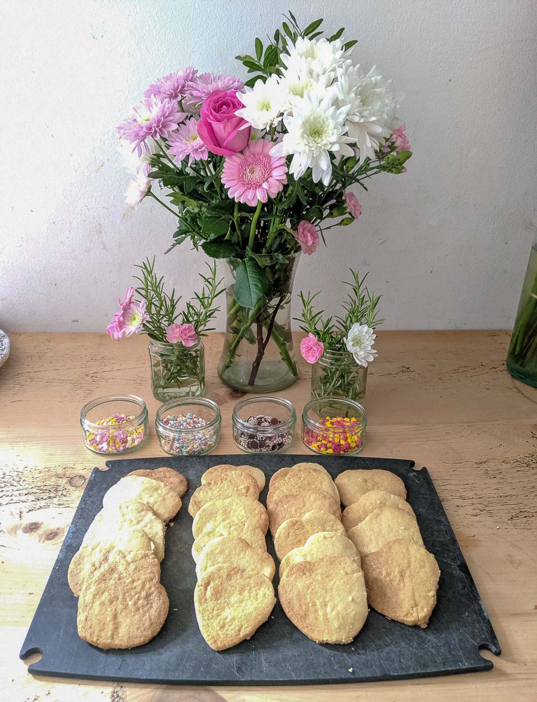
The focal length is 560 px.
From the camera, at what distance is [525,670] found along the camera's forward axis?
67cm

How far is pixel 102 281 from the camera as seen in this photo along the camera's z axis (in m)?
1.33

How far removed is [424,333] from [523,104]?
0.56 meters

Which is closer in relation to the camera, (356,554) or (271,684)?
(271,684)

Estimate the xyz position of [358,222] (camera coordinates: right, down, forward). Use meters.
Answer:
(0.21, -0.29, 1.28)

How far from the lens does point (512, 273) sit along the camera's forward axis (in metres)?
1.38

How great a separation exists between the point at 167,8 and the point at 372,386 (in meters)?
0.86

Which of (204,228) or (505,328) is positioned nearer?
(204,228)

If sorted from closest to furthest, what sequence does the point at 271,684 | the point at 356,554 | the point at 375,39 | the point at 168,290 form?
the point at 271,684
the point at 356,554
the point at 375,39
the point at 168,290

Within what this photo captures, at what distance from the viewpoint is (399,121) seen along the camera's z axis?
2.88ft

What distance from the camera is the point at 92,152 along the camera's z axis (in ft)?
3.90

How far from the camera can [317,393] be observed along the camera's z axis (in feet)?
3.67

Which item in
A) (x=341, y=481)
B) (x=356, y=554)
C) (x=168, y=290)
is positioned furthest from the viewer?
(x=168, y=290)

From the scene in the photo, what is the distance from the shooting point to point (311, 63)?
2.59 ft

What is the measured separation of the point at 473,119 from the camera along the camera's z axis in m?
1.21

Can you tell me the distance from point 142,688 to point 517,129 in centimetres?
125

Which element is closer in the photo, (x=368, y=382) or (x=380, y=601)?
(x=380, y=601)

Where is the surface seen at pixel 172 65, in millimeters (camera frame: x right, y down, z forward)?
(-193, -573, 1126)

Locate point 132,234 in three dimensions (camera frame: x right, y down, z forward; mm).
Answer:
(-308, -263, 1270)

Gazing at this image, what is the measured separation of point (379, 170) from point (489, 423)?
538 mm

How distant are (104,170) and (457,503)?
96cm

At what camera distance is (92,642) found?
2.22ft

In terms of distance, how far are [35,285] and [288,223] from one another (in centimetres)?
69
